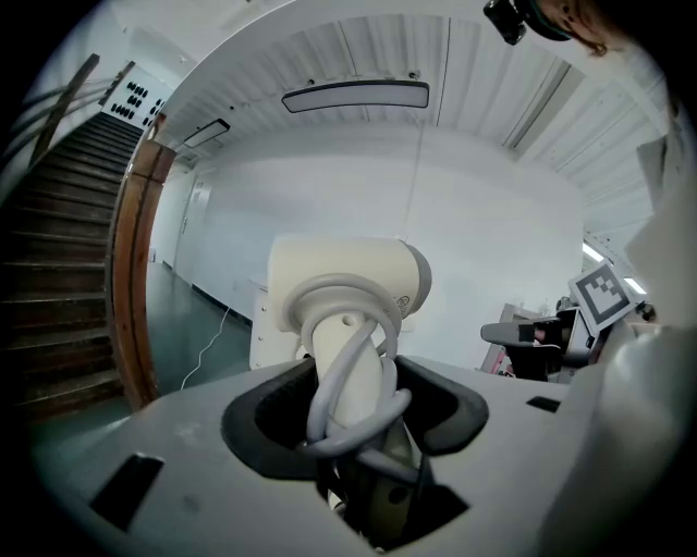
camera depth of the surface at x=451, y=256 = 118.1 centimeters.
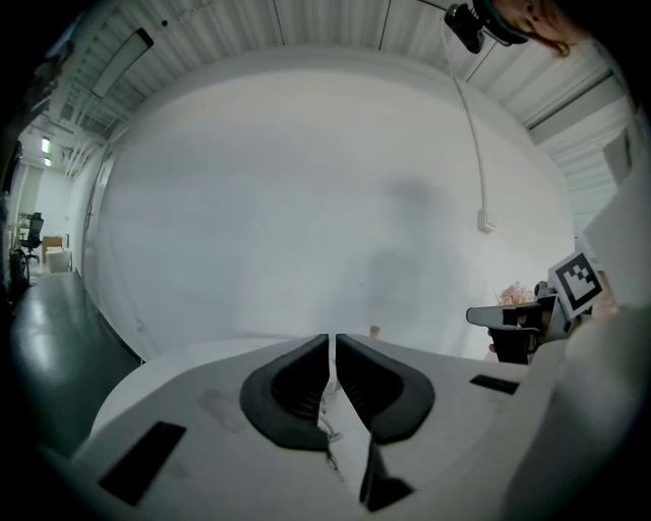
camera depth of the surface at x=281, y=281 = 50.9 centimeters.
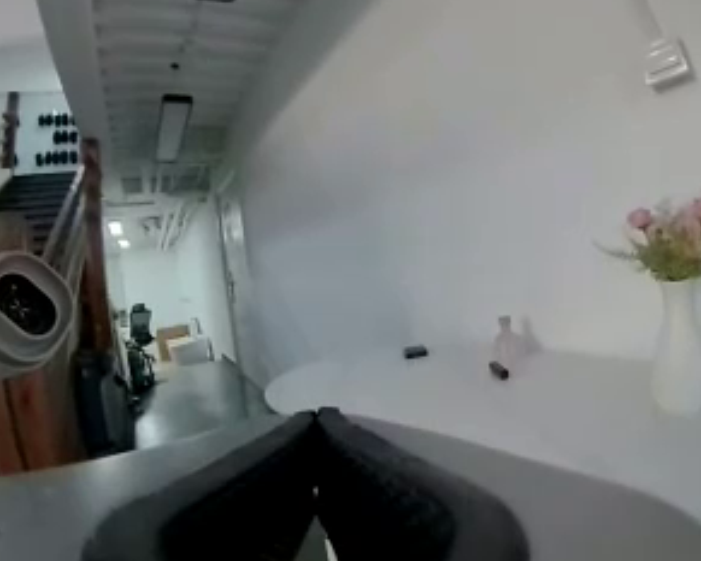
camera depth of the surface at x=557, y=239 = 81.4 centimeters.
